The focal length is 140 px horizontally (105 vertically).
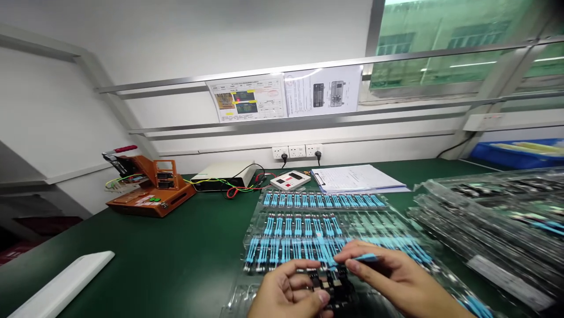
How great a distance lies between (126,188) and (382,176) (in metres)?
1.000

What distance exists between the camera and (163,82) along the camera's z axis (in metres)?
0.549

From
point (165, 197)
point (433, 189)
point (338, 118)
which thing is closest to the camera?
point (433, 189)

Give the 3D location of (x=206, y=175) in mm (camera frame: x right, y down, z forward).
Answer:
(-309, 87, 578)

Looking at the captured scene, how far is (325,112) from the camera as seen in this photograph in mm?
581

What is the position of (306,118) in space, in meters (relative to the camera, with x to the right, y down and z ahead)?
(0.128, -0.266, 0.672)

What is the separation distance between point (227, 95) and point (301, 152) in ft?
1.550

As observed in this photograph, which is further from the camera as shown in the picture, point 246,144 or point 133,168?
point 246,144

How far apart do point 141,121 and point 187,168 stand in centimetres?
54.1

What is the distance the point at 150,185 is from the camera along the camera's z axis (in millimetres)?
591

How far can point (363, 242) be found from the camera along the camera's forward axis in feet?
0.715

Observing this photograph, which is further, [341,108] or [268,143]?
[268,143]

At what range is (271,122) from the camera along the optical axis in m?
0.688

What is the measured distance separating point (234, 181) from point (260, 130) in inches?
15.34

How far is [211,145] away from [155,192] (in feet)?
1.375

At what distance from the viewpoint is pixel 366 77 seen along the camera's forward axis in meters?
0.631

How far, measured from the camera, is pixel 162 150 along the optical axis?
809mm

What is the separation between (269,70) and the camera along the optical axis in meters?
0.499

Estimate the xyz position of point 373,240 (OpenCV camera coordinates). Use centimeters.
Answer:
(21.4, 24.3, 31.4)

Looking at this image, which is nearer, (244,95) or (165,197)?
(165,197)

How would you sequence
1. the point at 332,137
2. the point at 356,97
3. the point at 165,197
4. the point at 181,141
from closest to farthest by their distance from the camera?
the point at 165,197 → the point at 356,97 → the point at 332,137 → the point at 181,141

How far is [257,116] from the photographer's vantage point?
1.953ft

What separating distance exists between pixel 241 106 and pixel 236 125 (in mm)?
131
